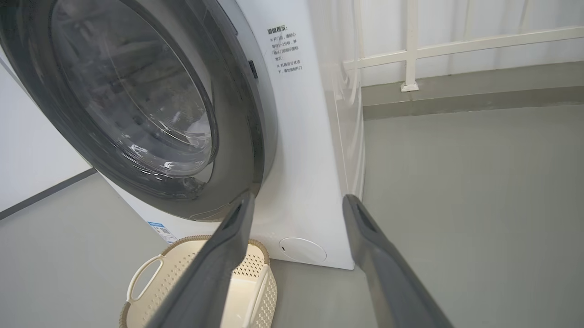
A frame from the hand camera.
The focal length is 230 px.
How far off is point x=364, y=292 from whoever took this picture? 16.7 inches
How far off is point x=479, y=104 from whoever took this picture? 32.7 inches
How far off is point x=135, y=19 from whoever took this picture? 10.3 inches
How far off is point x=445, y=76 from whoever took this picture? 37.1 inches
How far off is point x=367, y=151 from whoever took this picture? 31.4 inches
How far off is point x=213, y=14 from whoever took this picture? 7.7 inches
